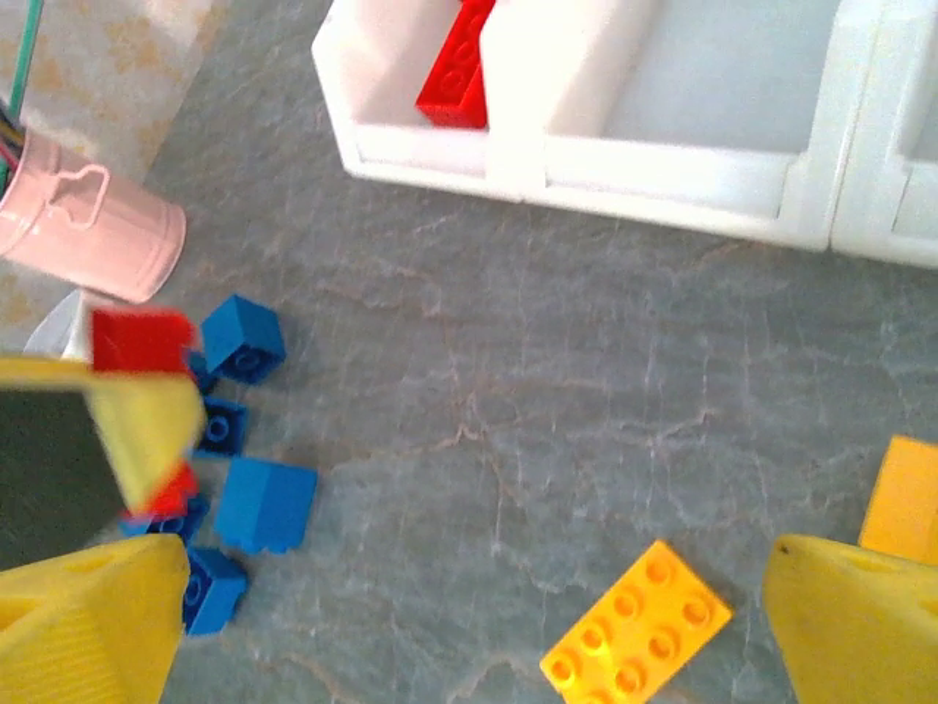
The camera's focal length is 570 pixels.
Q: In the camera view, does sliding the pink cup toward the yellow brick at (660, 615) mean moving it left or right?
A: right
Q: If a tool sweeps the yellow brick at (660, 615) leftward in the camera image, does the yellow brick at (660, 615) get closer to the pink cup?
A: yes
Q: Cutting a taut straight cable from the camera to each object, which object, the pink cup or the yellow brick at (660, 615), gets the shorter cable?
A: the yellow brick
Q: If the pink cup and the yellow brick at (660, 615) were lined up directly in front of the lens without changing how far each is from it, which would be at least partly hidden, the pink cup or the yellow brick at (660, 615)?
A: the pink cup
